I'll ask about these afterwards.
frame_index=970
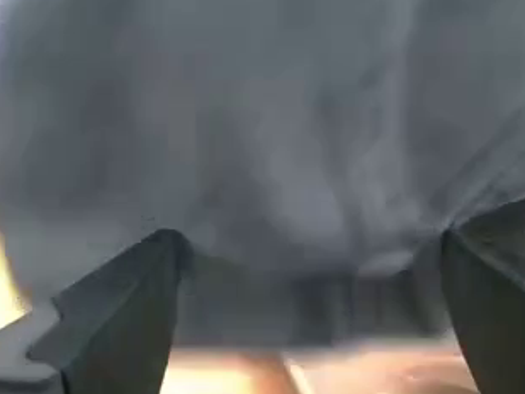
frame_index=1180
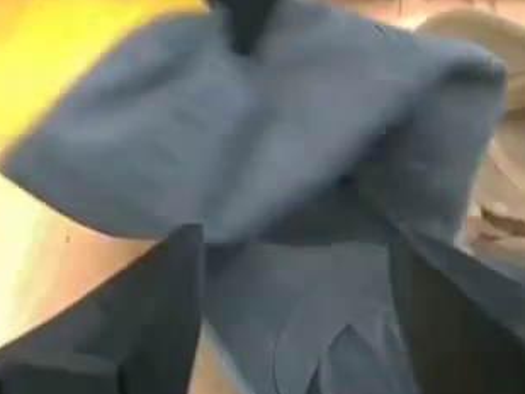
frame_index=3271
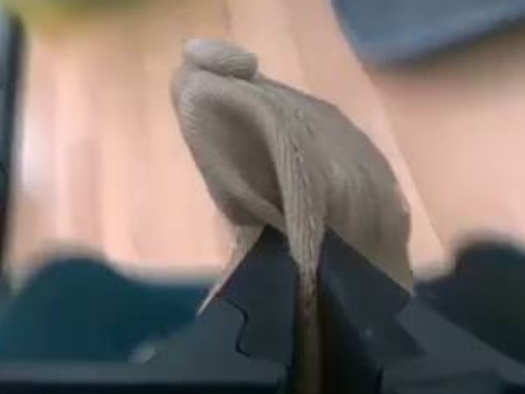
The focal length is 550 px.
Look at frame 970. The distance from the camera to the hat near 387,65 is 9 cm.
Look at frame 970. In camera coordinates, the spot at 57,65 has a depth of 10 cm.
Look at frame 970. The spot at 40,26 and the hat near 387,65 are 6 cm apart.
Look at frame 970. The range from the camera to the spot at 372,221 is 10 cm.
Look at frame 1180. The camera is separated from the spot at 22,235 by 39 cm.
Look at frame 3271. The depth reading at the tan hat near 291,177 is 10 cm.
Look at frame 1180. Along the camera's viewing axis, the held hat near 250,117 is 21 cm out.
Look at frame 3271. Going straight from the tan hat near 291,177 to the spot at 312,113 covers 2 cm.
